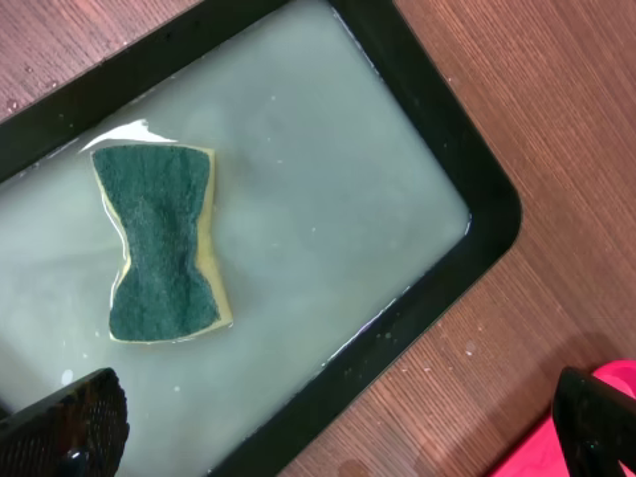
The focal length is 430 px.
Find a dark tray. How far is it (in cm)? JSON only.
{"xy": [1, 151], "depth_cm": 17.6}
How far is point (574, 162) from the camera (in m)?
0.303
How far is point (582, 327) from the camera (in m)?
0.303
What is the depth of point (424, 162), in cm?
26.2
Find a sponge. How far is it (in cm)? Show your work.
Position in the image: (155, 178)
Endpoints: (152, 145), (172, 340)
Apparent size = √((172 - 152)² + (340 - 145)²) = 196 px
True size ≈ 8.7 cm
Distance from the camera = focal length × true size / apparent size = 430 × 8.7 / 196 = 19.1 cm
